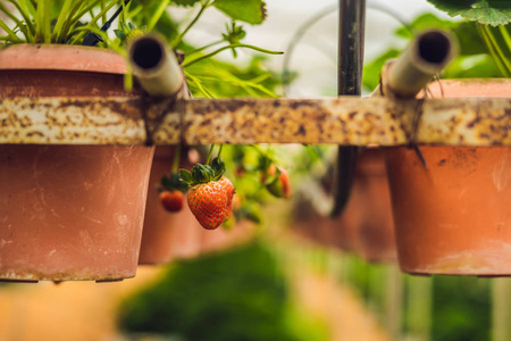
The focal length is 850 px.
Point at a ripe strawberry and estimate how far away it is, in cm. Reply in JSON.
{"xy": [209, 193], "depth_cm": 56.8}
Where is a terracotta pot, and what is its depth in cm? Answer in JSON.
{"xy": [165, 223], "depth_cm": 71.5}
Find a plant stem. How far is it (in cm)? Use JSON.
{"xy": [227, 48], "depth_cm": 62.4}
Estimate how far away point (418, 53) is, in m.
0.41
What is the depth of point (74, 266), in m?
0.51
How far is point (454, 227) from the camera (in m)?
0.56
